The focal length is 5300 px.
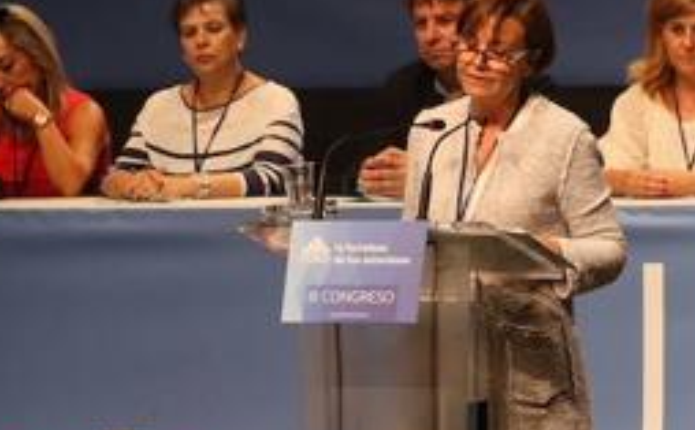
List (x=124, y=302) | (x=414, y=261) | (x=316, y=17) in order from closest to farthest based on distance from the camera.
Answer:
1. (x=414, y=261)
2. (x=124, y=302)
3. (x=316, y=17)

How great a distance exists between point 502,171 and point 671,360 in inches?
107

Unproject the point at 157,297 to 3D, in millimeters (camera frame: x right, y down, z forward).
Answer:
(-427, 184, 11919)

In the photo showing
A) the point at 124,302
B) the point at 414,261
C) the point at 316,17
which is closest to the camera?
the point at 414,261

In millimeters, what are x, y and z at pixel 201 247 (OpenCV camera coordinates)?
(-328, 74, 11898)

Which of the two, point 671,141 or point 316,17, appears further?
point 316,17

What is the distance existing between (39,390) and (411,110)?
2.17 m

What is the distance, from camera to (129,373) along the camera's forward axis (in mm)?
11952

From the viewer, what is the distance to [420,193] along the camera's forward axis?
29.9 feet

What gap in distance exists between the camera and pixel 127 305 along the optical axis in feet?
39.2

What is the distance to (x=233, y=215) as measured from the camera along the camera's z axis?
467 inches

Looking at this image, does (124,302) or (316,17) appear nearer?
(124,302)

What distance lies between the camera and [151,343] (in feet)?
39.1

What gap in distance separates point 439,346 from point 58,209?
145 inches

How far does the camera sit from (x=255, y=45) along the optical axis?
1481cm

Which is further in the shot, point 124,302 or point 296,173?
point 124,302

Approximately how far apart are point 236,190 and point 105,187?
0.37 meters

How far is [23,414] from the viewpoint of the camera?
12023 mm

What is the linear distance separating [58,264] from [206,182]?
21.9 inches

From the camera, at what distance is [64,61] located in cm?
1494

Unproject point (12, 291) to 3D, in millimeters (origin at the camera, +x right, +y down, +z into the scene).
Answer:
(-759, 174, 12034)

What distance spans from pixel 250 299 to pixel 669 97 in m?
1.30

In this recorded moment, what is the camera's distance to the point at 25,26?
1326 centimetres
